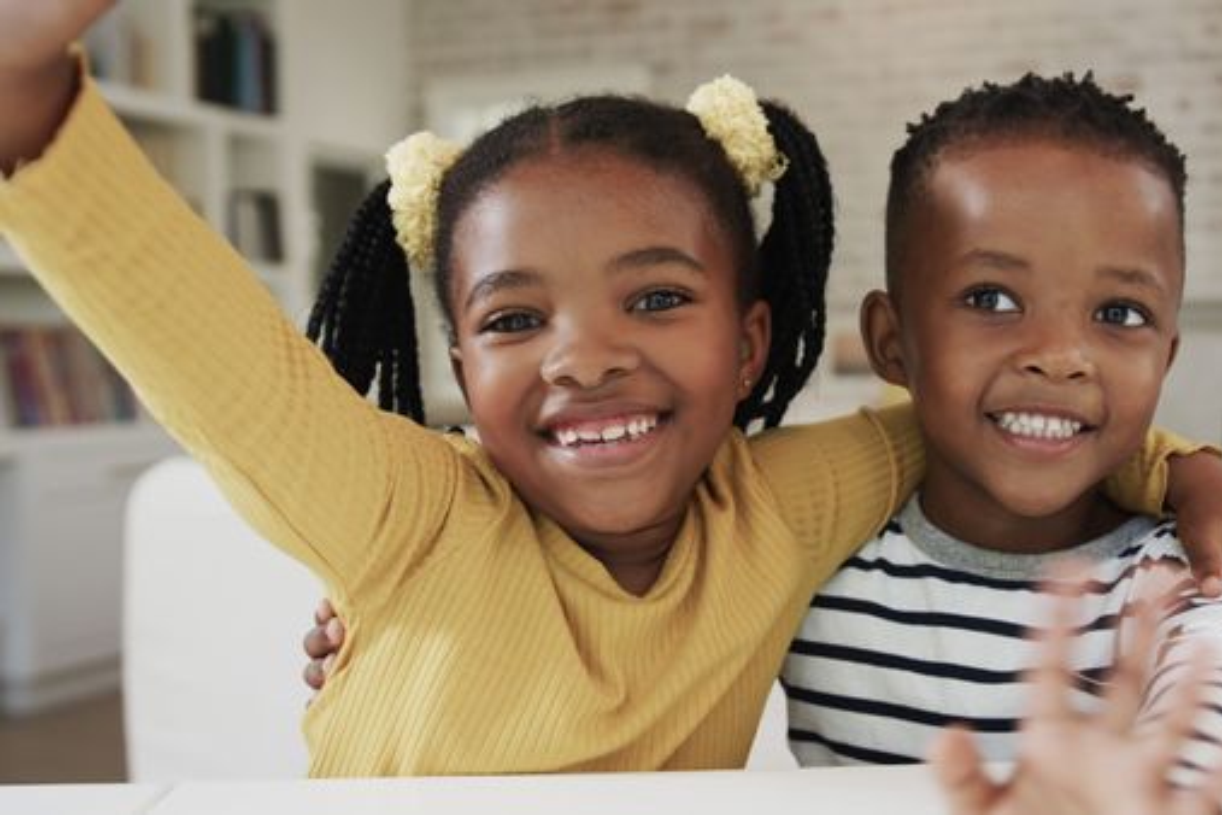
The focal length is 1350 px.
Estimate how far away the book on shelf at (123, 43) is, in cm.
441.0
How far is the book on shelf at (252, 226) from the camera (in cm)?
504.3
